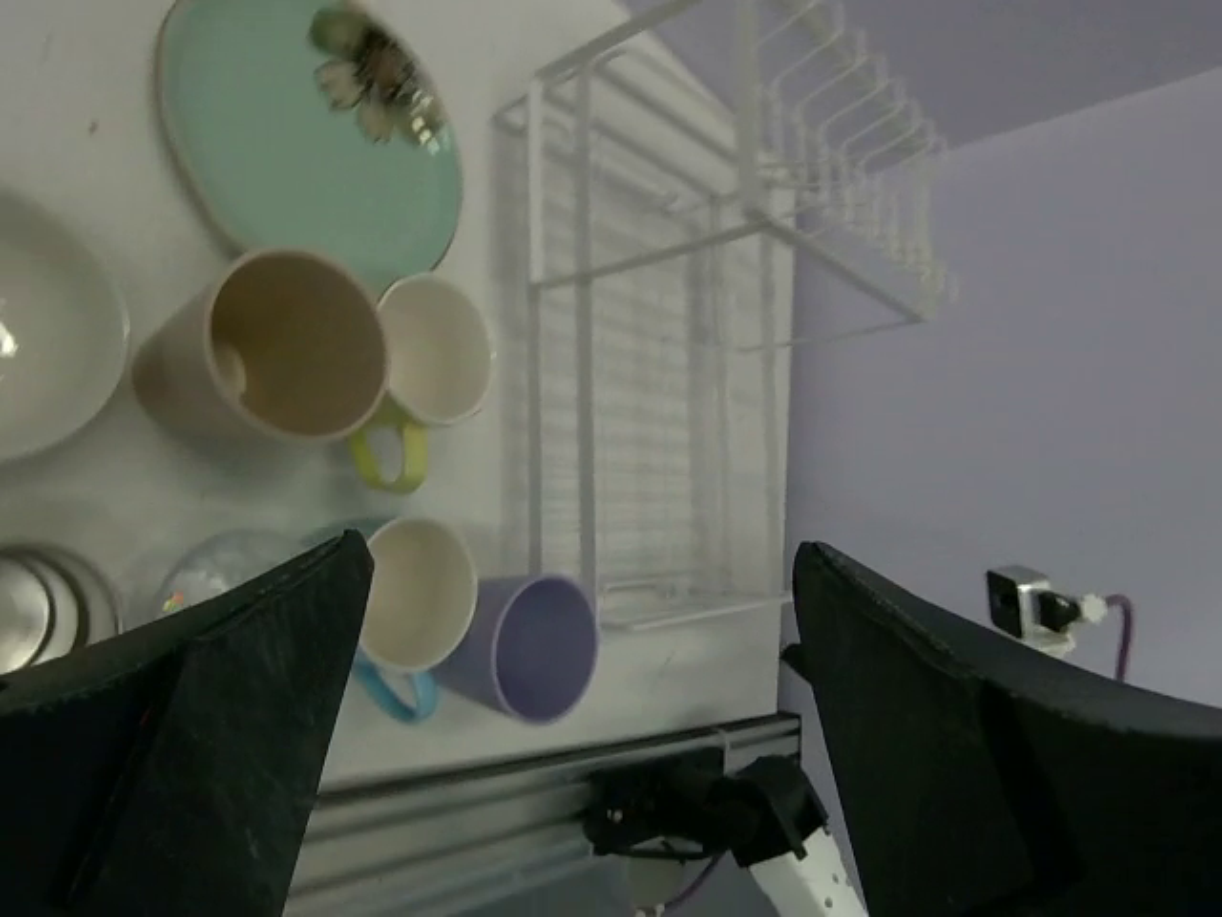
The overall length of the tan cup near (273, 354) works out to 117 millimetres.
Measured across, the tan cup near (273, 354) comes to 82 millimetres.
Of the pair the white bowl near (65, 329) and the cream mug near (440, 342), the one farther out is the cream mug.
